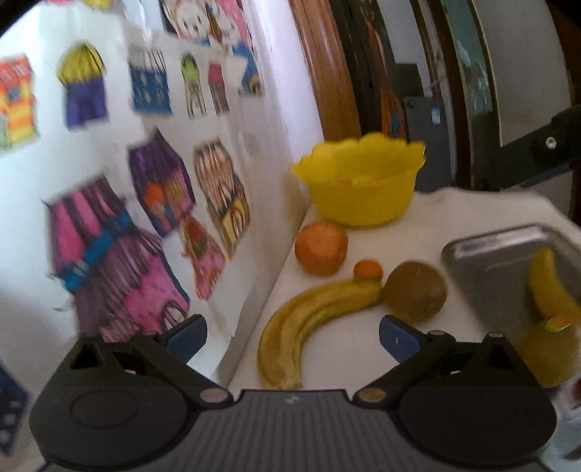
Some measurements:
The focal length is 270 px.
how far away is point x=108, y=369 from the camera in this shot
In m, please. No need to be exact. -> Approx. 0.06 meters
how far away is point x=360, y=73 from the camera in this shot
In m, please. No need to be exact. -> Approx. 0.62 meters
how far away is point x=497, y=104 from the camera in this shot
In m, please. No need to be exact. -> Approx. 1.04 meters
how far away is point x=153, y=70 from the camera in this shot
In m, please. No need to be exact. -> Approx. 0.14 meters
how far away is point x=246, y=178 from the camera in this shot
In m, please. No need to be exact. -> Approx. 0.29 meters
how far away is point x=231, y=101 from the camera in this shot
In m, please. No need to be exact. -> Approx. 0.27 meters
Let me know the depth of point x=453, y=84. In m, please. No need to be exact. -> Approx. 1.62 meters
From point x=497, y=104, how far is point x=108, y=369, in m? No need to be exact. -> Approx. 1.81 meters
